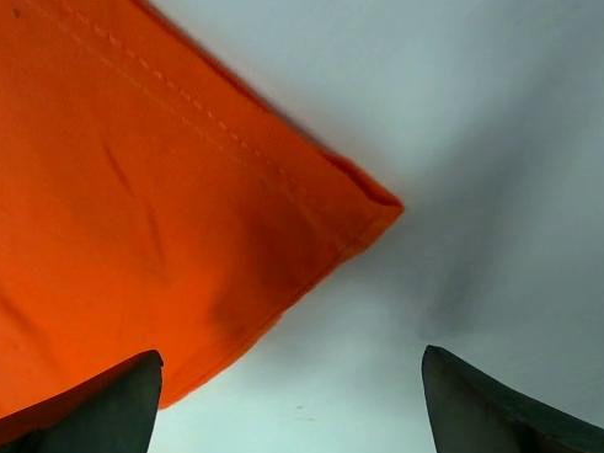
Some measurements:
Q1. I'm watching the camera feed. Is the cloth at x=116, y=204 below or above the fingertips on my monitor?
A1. above

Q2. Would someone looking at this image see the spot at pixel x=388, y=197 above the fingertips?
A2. yes

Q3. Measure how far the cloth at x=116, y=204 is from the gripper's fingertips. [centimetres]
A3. 7.4

